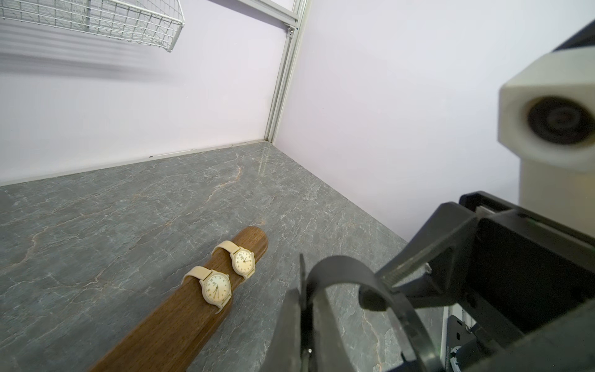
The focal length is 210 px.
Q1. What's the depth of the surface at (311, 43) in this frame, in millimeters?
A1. 704 millimeters

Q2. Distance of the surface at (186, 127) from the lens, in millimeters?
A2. 589 millimeters

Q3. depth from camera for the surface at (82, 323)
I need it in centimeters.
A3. 24.9 centimeters

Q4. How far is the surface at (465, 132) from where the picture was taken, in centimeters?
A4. 51.8 centimeters

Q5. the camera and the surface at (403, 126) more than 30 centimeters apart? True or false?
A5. true

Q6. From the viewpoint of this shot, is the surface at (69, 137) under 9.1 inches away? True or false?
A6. false

